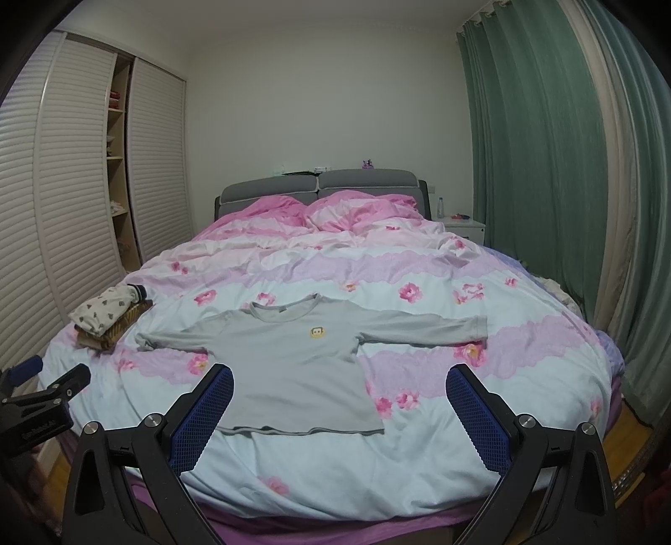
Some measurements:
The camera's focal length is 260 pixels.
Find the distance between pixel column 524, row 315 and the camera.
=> 51.0 centimeters.
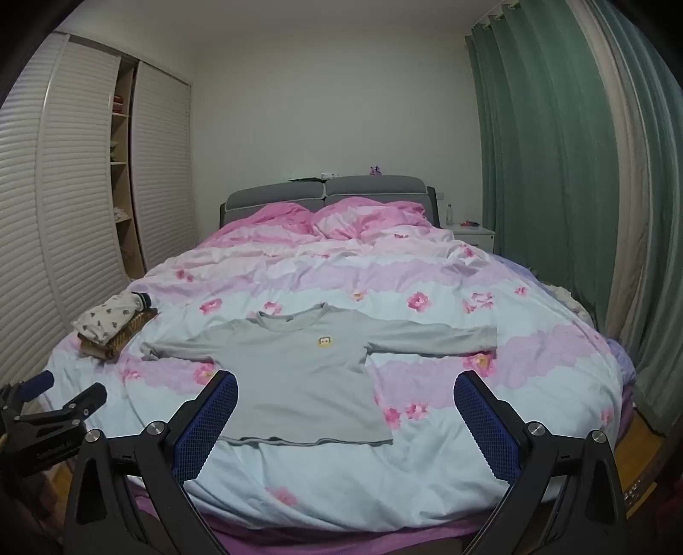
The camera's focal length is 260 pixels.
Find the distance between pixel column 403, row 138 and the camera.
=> 212.8 centimeters.
